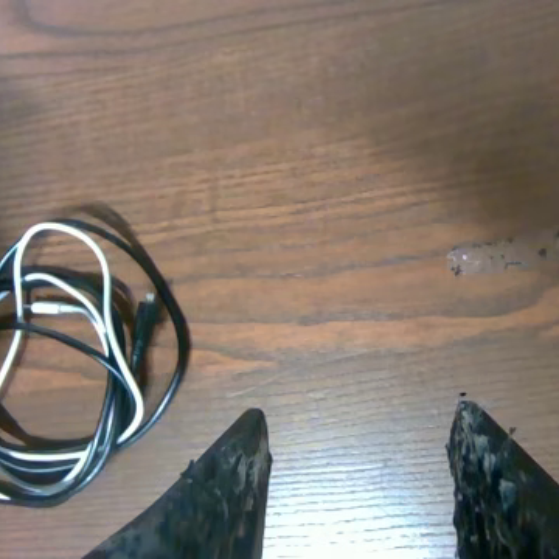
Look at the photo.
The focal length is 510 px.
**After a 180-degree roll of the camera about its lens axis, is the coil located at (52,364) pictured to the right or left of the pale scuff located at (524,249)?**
right

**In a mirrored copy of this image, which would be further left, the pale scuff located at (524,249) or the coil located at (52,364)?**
the pale scuff

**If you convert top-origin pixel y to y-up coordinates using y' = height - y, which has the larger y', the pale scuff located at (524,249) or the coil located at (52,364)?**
the pale scuff

